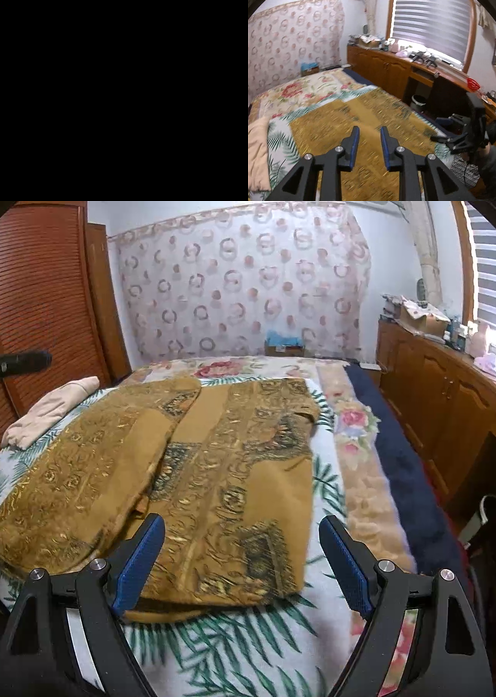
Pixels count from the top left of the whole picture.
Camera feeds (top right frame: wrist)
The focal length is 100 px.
For this image, determine the depth of the spot at <314, 131>. (Unit: millimetres) A rough figure will do. Answer: Approx. 261 millimetres.
distance from camera to the spot at <442, 37>, in millimetres? A rough figure will do. Answer: Approx. 1012 millimetres.
How much distance separates the camera from the spot at <367, 101>, in millimetres? A rough figure will do. Answer: Approx. 409 millimetres.
How far back from the lens is the spot at <368, 182>, in millimetres? A rough figure will do. Answer: Approx. 173 millimetres.
Say the depth of the spot at <429, 74>. (Unit: millimetres) A rough figure will do. Answer: Approx. 1099 millimetres.
What distance separates the spot at <367, 101> from the spot at <388, 116>, in millimetres? A rough figure will do. Answer: Approx. 110 millimetres.
